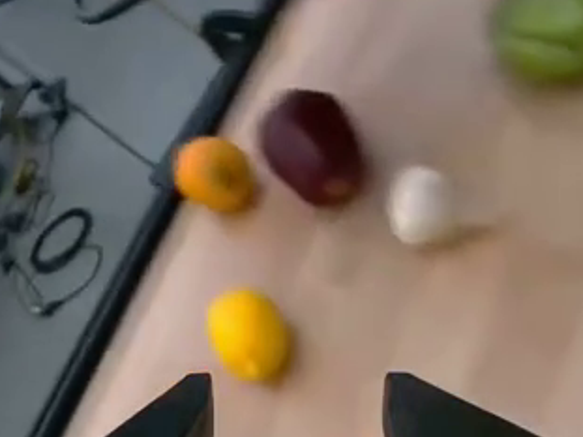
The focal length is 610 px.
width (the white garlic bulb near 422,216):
4.0 cm
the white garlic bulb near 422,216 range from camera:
36.1 cm
